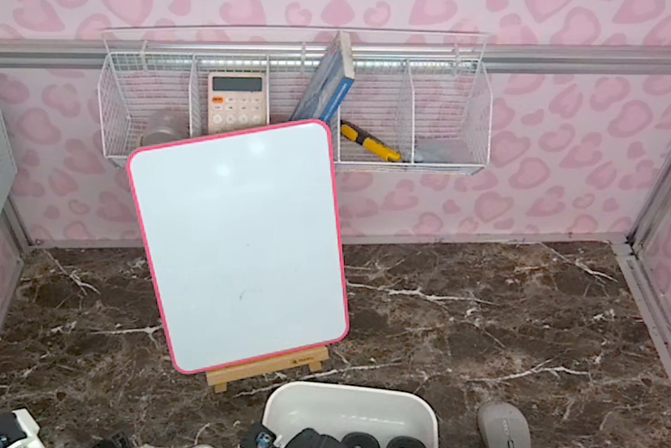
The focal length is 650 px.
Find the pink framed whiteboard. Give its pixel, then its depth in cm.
(236, 275), 95.3 cm
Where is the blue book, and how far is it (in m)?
(329, 86), 0.892 m
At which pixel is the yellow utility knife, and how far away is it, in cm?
(373, 145), 99.4 cm
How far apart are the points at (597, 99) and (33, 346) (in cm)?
101.9
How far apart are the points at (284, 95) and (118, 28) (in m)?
0.263
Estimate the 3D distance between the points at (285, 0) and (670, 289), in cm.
85.9
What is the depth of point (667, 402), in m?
1.009
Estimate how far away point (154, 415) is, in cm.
100.3
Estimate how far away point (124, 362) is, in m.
1.070
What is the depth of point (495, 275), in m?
1.183
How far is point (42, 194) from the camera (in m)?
1.190
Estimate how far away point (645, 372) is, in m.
1.044
